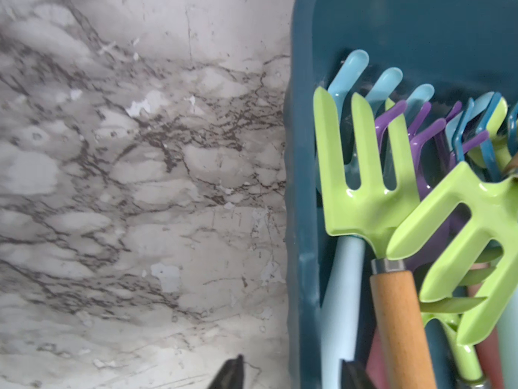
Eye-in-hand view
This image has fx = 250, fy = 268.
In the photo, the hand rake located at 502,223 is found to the right of the gripper.
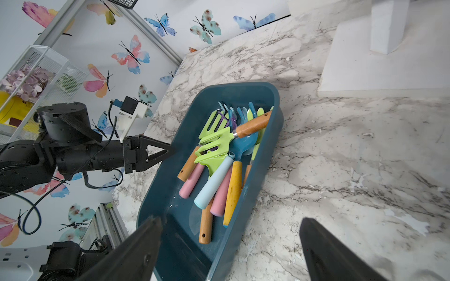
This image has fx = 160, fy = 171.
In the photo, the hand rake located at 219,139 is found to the left of the gripper.
